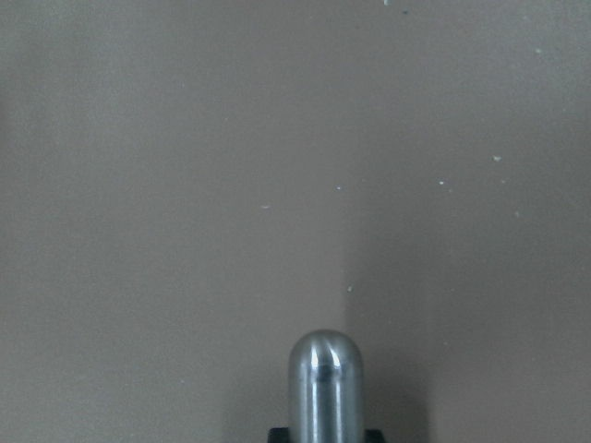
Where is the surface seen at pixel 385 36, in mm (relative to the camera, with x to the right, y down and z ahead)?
(39, -81, 186)

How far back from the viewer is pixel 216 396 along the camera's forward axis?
0.179 meters

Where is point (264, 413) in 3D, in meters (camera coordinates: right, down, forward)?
(-0.013, 0.078, 0.178)

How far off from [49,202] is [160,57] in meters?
0.081

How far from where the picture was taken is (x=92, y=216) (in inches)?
7.38

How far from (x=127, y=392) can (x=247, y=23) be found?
16.8 cm

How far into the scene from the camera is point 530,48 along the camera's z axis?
18.2 centimetres

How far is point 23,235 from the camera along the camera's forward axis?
18.8 cm

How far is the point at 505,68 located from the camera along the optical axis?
18.2cm

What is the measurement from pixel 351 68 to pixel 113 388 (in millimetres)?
170

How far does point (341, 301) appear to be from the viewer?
0.179 metres

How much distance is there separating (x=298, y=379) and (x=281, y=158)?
0.091 m

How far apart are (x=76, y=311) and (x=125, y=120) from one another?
0.086 meters

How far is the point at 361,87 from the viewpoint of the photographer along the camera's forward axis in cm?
18.5

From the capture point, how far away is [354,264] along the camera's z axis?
180mm

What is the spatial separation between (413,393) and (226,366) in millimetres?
78

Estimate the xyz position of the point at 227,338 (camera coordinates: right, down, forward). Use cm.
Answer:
(-2.9, 4.8, 18.1)

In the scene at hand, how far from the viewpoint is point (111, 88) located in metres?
0.191
